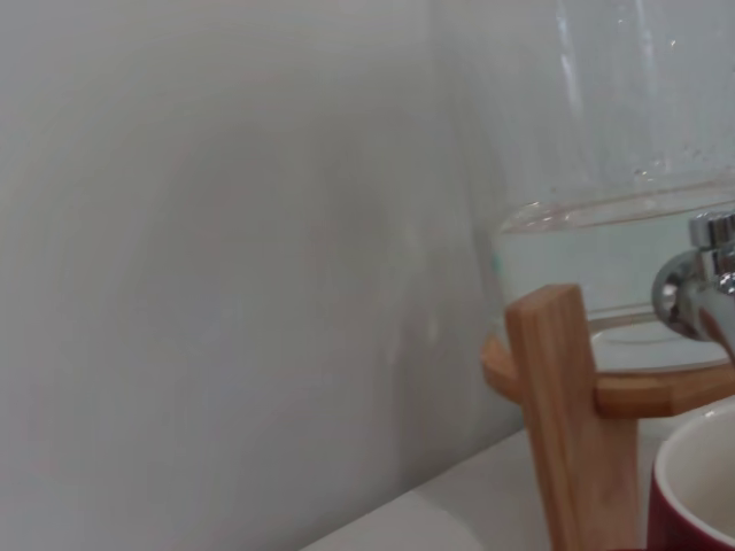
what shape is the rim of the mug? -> it's round, though only part of it is in view.
the depth at the faucet located at <703, 288>, in inches? Just the number. -> 9.7
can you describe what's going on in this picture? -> a clear container partly filled with liquid sits on a wooden stand beside a plain pale wall. it has a shiny metal tap at the right edge, and a dark red mug with a light rim is partly visible in the bottom right corner.
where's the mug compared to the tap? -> the mug is below the tap.
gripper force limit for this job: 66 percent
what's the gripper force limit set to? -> it's set to 66 percent.
The spot at pixel <92, 379> closer than 8 in to the lens? Write 1 for yes and 0 for no. -> 0
Please compute the straight-line distance between the faucet located at <703, 288> and the spot at pixel <441, 250>. Measure in inches. Just the number. -> 9.0
